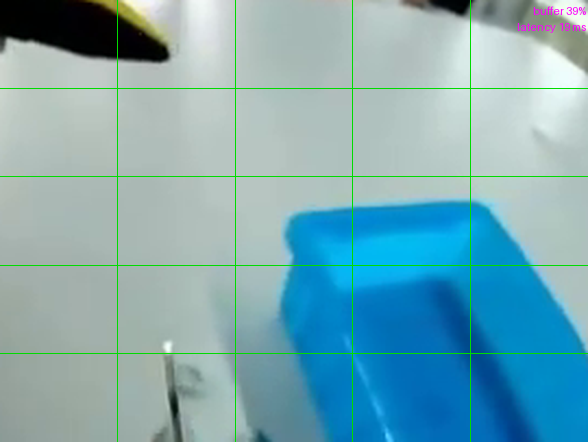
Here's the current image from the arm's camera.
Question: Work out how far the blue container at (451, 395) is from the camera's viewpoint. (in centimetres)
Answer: about 20.8 cm

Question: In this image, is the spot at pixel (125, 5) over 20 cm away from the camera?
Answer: no

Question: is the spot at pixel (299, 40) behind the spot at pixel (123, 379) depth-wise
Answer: yes

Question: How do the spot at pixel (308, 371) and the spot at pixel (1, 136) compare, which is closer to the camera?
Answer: the spot at pixel (308, 371)

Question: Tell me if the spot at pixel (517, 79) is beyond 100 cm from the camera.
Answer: no

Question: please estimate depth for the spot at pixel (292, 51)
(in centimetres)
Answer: about 49.3 cm

